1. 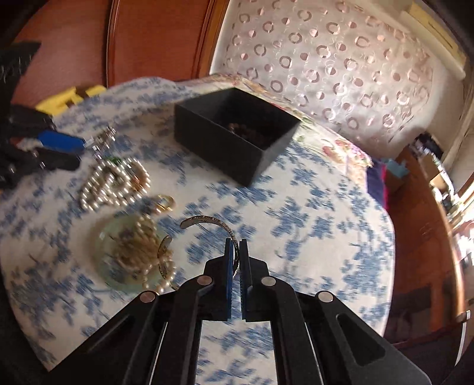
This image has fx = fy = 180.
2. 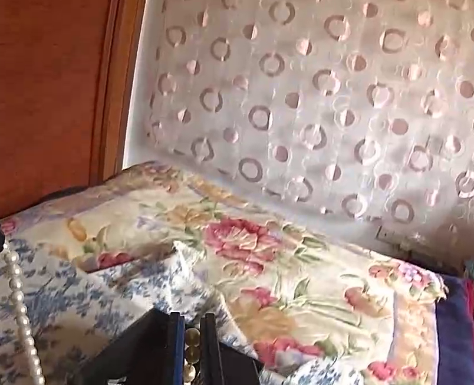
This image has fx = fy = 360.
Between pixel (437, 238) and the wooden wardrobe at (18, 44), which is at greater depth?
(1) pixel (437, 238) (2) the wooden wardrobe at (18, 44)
1
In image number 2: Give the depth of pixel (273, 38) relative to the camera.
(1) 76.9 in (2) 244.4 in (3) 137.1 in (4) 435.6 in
1
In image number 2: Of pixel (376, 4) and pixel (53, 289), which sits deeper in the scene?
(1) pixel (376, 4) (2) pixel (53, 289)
1
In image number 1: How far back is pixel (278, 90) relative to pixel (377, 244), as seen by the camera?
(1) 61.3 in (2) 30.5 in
1
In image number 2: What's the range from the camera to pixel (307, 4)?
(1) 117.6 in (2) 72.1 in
2
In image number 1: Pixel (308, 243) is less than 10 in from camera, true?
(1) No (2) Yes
2
